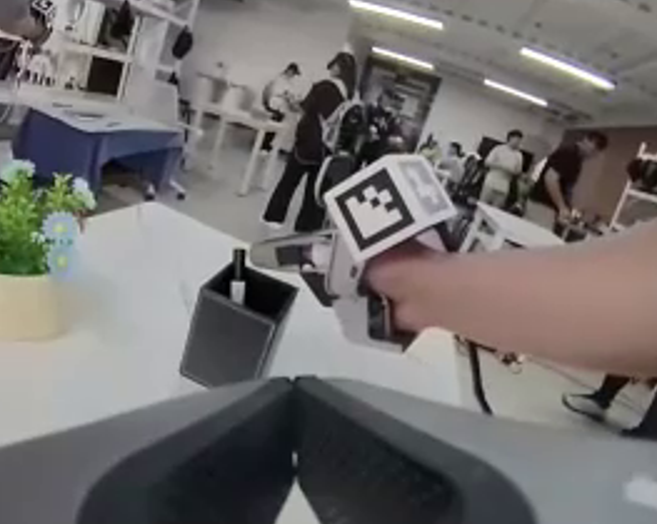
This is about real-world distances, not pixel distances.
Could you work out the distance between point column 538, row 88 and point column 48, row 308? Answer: 19 ft
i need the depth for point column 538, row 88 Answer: 15 ft
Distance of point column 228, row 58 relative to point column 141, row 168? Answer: 11 ft
